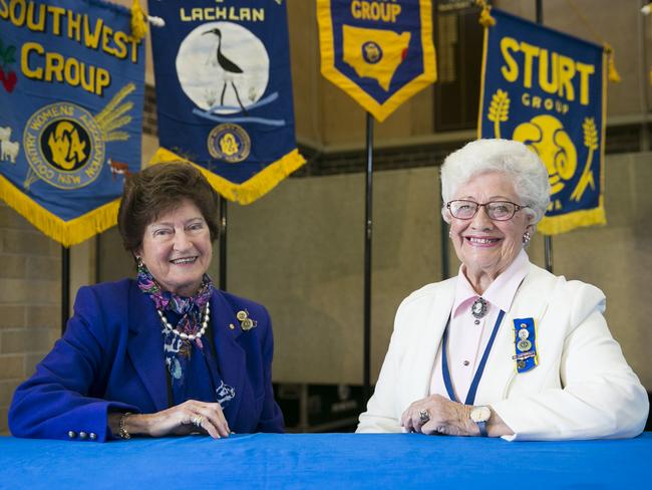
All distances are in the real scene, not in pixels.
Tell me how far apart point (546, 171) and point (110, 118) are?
6.79ft

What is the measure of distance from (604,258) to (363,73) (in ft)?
7.70

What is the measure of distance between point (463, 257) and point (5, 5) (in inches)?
83.5

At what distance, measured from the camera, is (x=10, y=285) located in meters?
3.79

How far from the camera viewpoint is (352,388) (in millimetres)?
6953

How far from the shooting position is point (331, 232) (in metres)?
5.85

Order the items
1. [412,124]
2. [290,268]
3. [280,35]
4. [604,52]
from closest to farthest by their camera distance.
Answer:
[280,35] → [604,52] → [290,268] → [412,124]

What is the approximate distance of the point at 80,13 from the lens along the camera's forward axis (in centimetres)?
318

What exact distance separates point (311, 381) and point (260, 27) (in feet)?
9.83

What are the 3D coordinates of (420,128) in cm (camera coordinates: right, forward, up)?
(104, 820, 128)

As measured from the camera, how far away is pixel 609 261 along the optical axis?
511cm

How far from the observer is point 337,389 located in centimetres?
664

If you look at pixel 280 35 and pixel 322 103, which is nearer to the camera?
pixel 280 35

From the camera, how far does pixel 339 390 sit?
6.68 m

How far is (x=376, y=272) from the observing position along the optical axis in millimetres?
5742

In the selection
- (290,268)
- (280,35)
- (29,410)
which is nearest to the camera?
(29,410)

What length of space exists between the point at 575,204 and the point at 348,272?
198 centimetres

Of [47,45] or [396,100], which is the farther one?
[396,100]

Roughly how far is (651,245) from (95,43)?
3775 millimetres

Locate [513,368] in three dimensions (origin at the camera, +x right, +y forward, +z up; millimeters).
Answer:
(435, 1734, -285)

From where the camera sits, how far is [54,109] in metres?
3.08

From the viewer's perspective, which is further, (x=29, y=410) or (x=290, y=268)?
(x=290, y=268)

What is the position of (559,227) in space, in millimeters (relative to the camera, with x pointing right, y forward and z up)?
(1316, 4215, 99)
